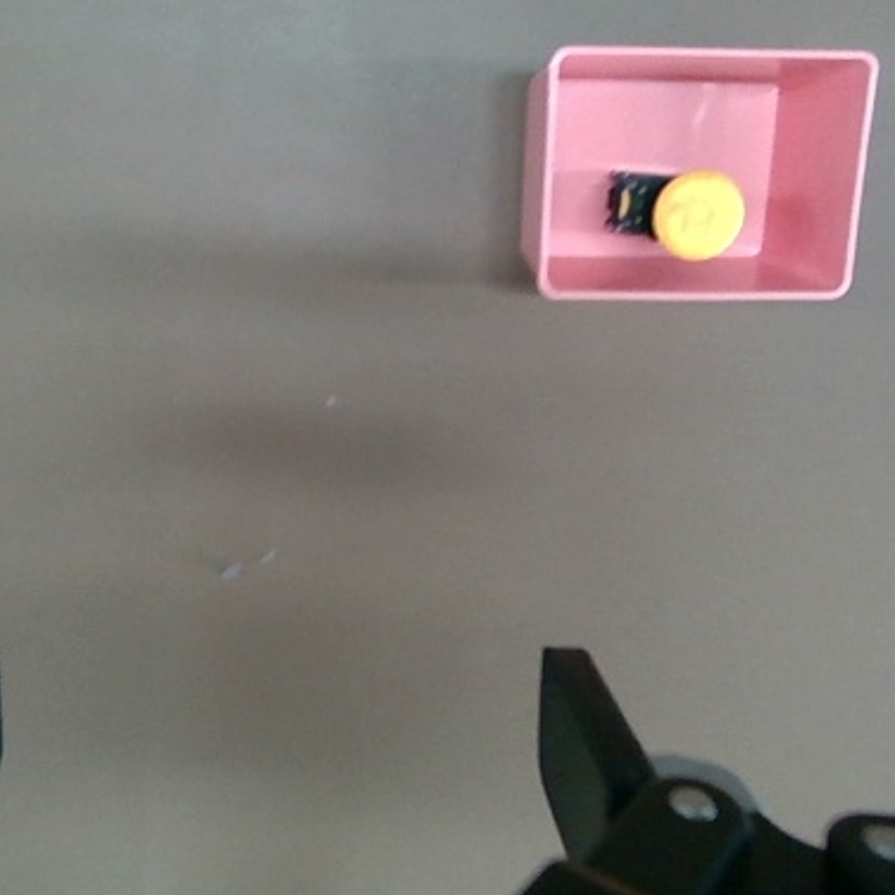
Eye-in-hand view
> up or down in the cam view to aim at the yellow button at pixel (701,210)
up
> Along the line the hand is pointing, how far ahead of the fingertips does the yellow button at pixel (701,210) lie, in millimeters? Just the number.
242
> The yellow button at pixel (701,210), left or right of the fingertips, and how much, in millimeters?
169 to the right
